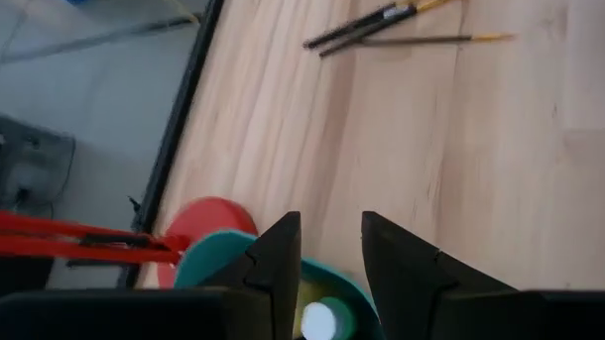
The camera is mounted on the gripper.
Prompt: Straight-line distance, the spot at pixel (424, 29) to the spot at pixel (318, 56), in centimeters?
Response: 13.4 centimeters

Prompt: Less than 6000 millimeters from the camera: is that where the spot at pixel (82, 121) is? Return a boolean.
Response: True

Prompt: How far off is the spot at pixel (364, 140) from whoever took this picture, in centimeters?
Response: 36.0 centimeters

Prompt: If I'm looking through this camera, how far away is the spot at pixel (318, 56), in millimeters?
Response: 427 millimeters

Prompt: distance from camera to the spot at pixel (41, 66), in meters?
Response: 3.050 meters

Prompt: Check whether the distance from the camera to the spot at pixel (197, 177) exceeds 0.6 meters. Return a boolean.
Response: False

